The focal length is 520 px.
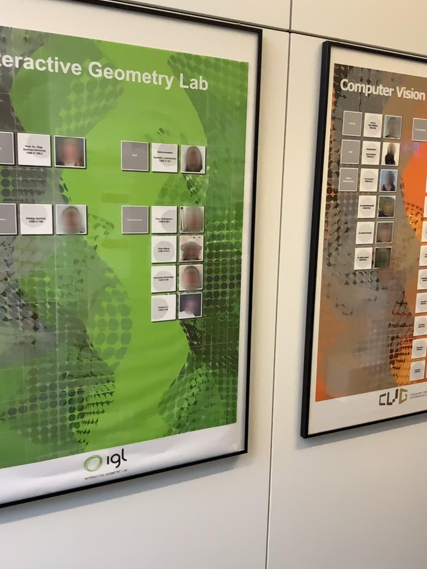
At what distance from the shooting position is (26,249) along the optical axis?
131cm

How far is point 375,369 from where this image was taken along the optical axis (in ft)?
6.29

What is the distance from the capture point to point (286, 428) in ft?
5.92

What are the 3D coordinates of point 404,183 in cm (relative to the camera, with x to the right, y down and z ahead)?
(67, -35, 182)

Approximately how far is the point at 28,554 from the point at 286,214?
124 cm

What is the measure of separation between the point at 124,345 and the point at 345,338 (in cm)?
79

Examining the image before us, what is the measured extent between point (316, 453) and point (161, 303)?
847 millimetres

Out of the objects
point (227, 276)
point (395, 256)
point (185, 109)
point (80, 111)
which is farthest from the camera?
point (395, 256)

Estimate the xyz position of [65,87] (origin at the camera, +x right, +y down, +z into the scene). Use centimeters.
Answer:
(-37, -49, 129)

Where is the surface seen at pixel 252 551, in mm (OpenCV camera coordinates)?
(134, 919, 1830)

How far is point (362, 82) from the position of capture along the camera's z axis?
167 centimetres

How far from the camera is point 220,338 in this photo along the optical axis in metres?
1.60

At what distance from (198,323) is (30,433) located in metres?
0.54

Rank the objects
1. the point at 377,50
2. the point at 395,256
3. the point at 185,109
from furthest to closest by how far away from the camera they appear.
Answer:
the point at 395,256
the point at 377,50
the point at 185,109

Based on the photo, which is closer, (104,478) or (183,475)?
(104,478)

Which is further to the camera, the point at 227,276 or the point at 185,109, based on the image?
the point at 227,276

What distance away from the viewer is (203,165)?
148 cm

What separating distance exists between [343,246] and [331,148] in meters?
0.33

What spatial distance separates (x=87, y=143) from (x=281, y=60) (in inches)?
25.4

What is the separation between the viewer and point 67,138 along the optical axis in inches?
51.6

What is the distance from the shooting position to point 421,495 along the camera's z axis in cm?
219

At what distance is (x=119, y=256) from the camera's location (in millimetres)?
1425

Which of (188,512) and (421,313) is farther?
(421,313)
